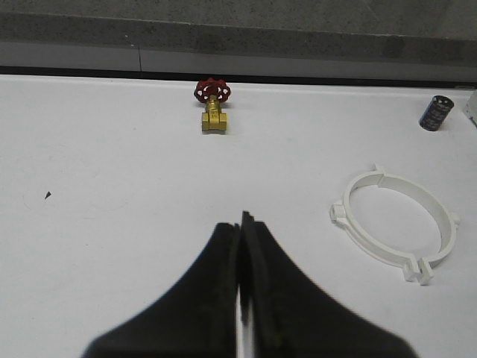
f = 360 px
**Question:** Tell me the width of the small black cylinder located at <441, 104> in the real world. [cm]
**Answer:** ~2.9 centimetres

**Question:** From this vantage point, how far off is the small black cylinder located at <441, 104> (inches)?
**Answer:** ~20.4 inches

